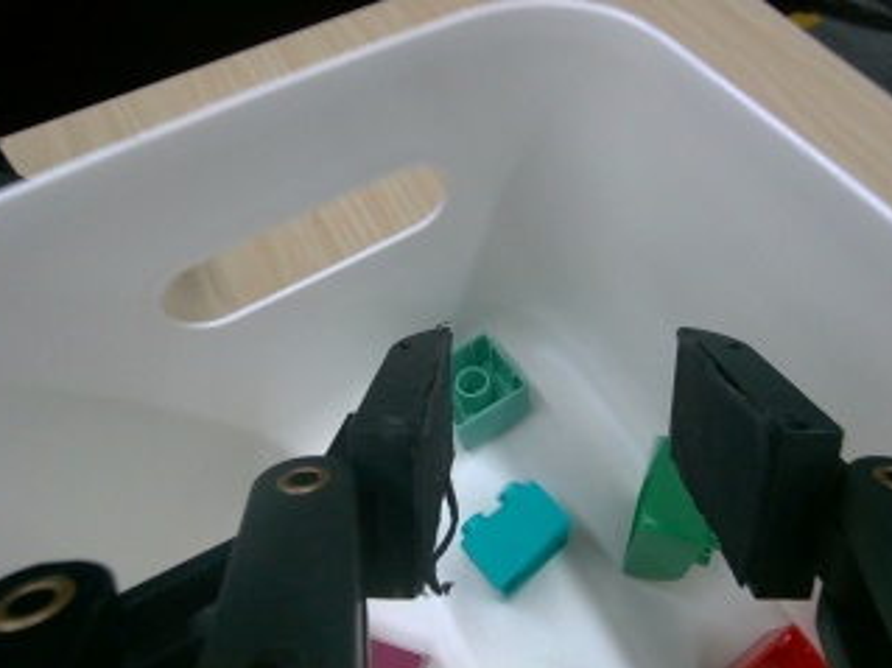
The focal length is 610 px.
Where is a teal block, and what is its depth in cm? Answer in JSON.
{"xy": [515, 532], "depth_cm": 19.6}
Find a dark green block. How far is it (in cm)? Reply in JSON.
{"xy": [661, 538], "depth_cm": 17.9}
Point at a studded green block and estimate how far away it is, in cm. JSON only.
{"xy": [485, 389], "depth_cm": 22.6}
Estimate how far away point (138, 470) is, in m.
0.176
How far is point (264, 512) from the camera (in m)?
0.063
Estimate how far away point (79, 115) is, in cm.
34.4
